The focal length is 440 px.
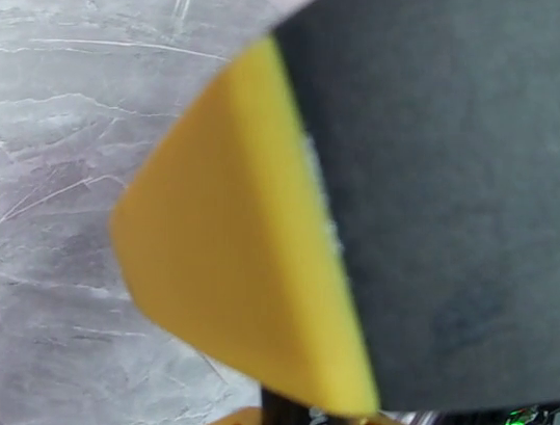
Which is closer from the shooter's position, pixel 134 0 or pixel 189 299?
pixel 189 299

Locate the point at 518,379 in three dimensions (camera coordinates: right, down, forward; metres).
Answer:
(0.023, 0.017, 0.036)

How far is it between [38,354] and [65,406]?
4.0 cm

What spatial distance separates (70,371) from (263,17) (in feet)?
1.668

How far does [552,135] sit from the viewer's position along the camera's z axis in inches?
1.27

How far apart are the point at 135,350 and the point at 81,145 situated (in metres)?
0.184

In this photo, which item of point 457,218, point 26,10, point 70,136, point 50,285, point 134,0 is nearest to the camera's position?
point 457,218

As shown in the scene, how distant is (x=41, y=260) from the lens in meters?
0.284

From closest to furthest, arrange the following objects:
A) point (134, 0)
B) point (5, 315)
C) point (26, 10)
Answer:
point (5, 315) → point (26, 10) → point (134, 0)

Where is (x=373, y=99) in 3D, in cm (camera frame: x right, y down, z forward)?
(0.7, -0.9, 3.3)

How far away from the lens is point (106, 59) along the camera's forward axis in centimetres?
41.6

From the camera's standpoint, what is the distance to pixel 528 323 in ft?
0.114

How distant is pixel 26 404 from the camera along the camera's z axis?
0.739 feet

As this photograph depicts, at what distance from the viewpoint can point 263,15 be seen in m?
0.572

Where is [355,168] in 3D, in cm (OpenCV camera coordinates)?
(0.6, -0.3, 3.4)

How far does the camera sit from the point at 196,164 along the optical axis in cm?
3.8

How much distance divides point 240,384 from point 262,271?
0.281 m

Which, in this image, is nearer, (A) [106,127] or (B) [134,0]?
(A) [106,127]

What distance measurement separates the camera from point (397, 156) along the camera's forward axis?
0.033m

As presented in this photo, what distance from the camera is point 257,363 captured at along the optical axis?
4.1 cm

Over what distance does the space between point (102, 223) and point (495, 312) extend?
325mm

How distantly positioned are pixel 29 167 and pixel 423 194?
14.29 inches
